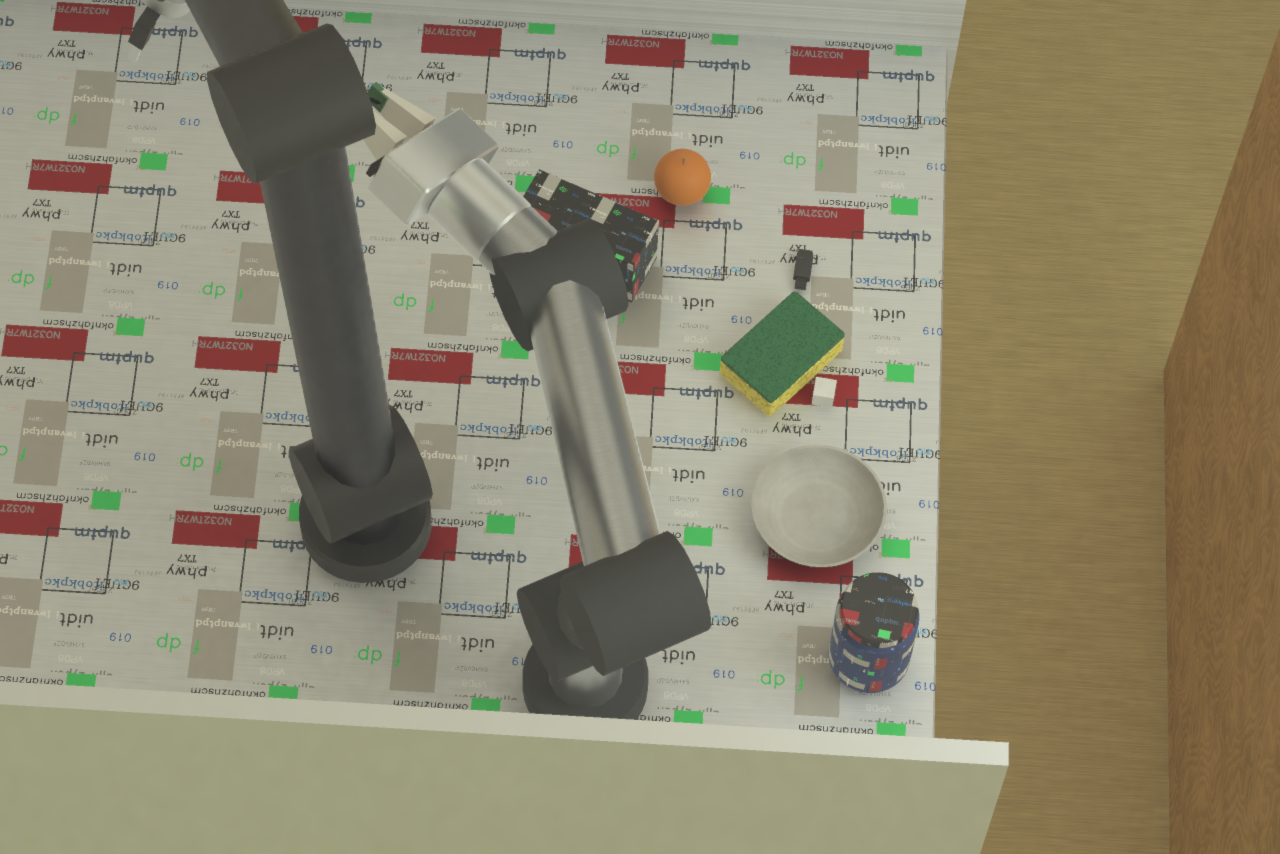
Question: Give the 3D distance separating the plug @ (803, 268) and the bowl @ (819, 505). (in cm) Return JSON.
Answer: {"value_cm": 27}

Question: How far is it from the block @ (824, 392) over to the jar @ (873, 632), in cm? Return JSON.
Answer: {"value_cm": 33}

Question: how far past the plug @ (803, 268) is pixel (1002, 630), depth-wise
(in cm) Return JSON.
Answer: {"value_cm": 65}

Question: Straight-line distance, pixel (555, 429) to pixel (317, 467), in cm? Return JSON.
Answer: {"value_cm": 31}

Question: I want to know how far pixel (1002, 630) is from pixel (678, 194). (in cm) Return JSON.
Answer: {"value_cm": 91}

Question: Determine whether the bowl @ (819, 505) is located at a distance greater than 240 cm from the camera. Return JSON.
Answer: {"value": true}

